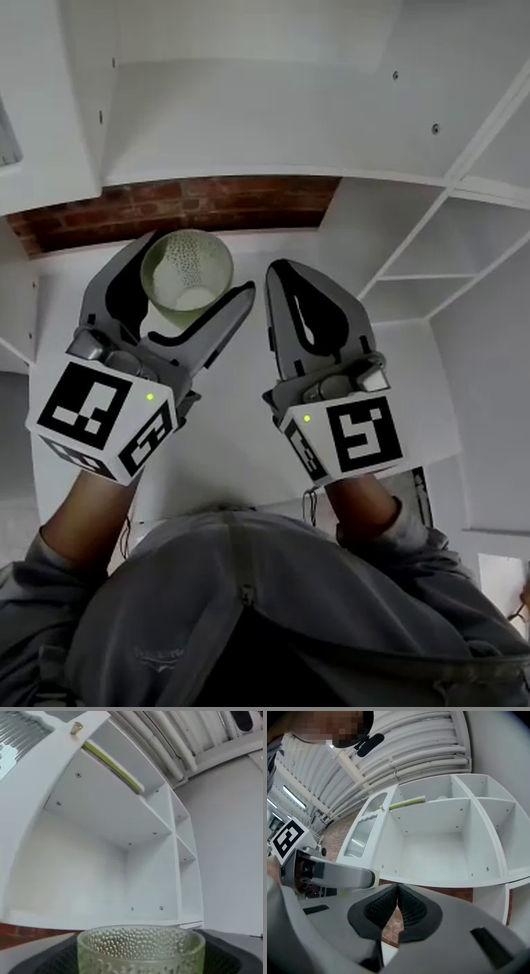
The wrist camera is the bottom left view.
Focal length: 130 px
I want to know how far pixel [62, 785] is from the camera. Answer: About 32.6cm from the camera.
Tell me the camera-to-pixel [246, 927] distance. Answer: Roughly 51.7cm from the viewpoint.
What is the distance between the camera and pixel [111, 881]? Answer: The depth is 49.6cm.
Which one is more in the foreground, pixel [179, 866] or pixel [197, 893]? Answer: Closer: pixel [197, 893]
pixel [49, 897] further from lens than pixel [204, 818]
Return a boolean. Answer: false
